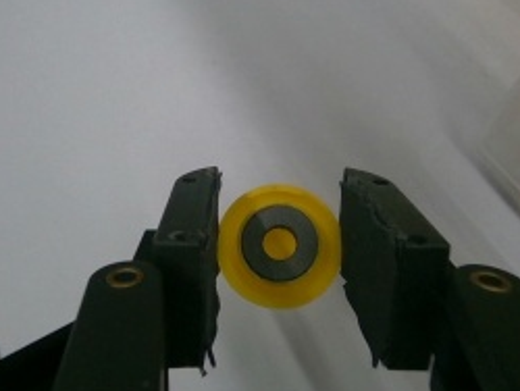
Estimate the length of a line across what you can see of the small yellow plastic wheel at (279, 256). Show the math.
Physical size ≈ 2.3 cm
Edges: (279, 186), (279, 306)
Size in pixels = 306 − 186 = 120 px
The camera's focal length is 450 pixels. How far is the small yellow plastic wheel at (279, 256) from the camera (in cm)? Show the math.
Depth = focal length × physical size / size in pixels = 450 × 2.3 / 120 = 8.6 cm
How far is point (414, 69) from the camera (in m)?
0.172
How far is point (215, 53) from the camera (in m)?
0.183
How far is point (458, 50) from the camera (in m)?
0.174
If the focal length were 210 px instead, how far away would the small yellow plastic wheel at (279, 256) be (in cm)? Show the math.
Depth = focal length × physical size / size in pixels = 210 × 2.3 / 120 = 4.0 cm
